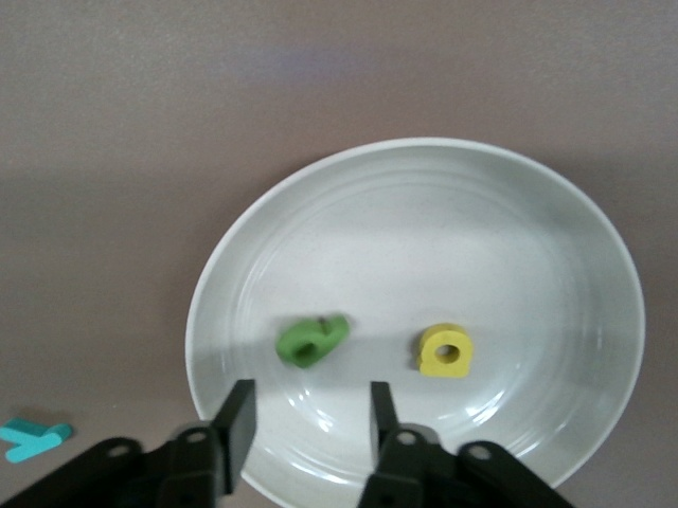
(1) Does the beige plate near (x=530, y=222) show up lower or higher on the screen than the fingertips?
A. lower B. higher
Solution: B
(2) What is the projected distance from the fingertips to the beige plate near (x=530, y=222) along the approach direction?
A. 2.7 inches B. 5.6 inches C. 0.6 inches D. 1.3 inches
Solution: C
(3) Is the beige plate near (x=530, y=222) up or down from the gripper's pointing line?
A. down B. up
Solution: B
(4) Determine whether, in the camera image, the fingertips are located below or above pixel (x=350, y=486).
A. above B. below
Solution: A
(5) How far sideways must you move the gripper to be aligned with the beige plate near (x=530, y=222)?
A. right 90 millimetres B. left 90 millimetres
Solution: A
